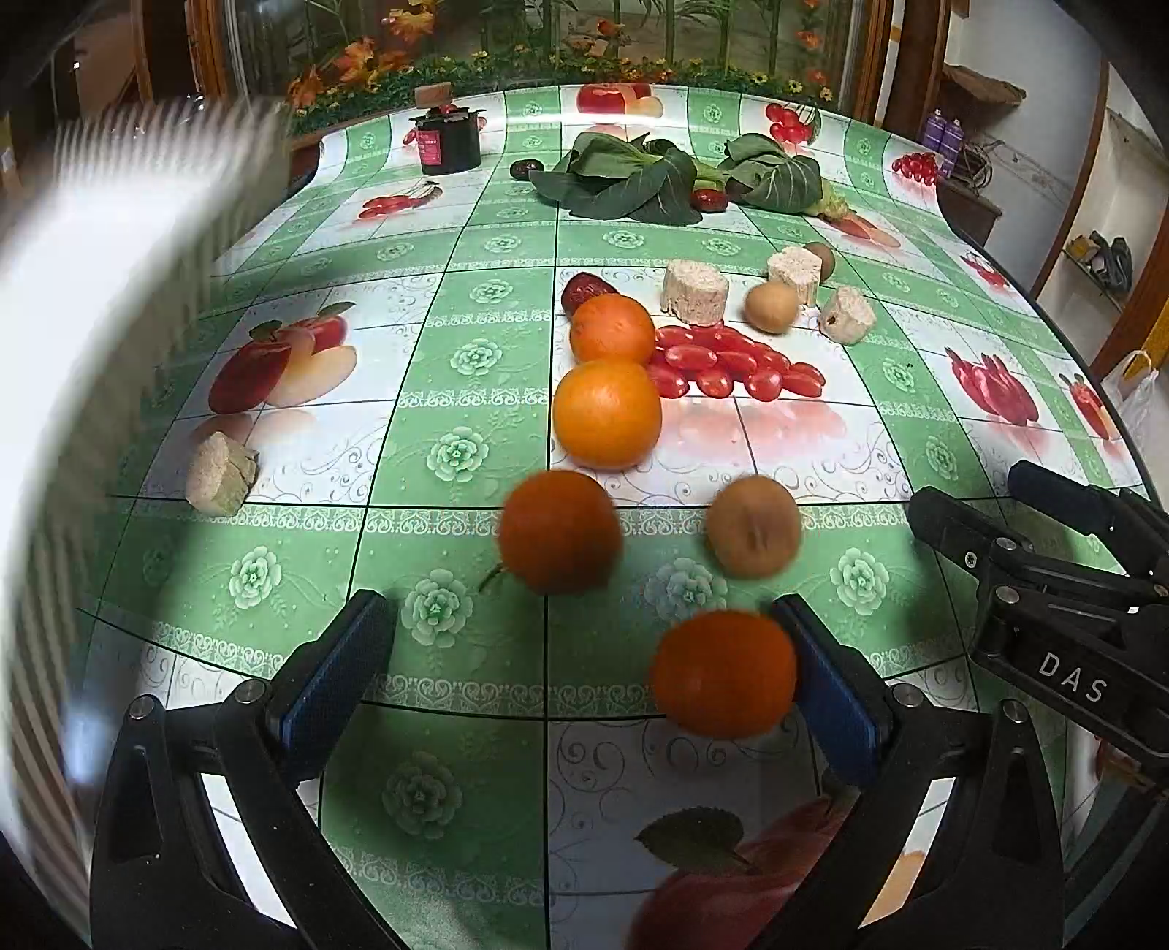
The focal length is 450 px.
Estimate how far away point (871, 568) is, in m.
0.120
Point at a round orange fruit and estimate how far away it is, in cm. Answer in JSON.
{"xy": [724, 668], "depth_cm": 8.0}
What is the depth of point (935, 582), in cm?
11.6
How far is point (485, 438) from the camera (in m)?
0.148
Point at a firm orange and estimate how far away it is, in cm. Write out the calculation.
Pixel: (611, 324)
Endpoints: (571, 327), (655, 330)
Apparent size = √((655 - 571)² + (330 - 327)²) = 84 px
Physical size ≈ 3.0 cm
Depth = focal length · physical size / apparent size = 450 · 3.0 / 84 = 16.1 cm
